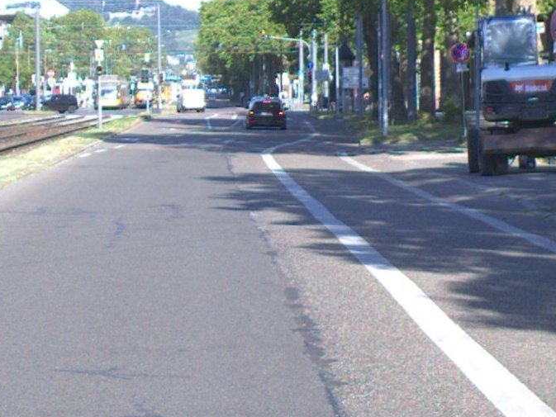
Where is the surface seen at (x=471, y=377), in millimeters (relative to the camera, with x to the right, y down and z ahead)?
(1039, 905, 15308)

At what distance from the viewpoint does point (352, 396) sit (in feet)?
47.3

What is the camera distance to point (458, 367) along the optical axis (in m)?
15.9

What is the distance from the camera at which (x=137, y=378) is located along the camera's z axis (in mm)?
15058

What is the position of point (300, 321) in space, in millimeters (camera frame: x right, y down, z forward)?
(145, 747, 18849)

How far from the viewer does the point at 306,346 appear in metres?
17.0

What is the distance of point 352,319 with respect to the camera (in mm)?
19021

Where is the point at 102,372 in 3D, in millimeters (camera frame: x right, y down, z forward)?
(-950, 887, 15380)

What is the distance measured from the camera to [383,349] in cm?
1680

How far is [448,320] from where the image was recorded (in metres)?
19.1

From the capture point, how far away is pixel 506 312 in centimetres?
1998

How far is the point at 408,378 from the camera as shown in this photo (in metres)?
15.2
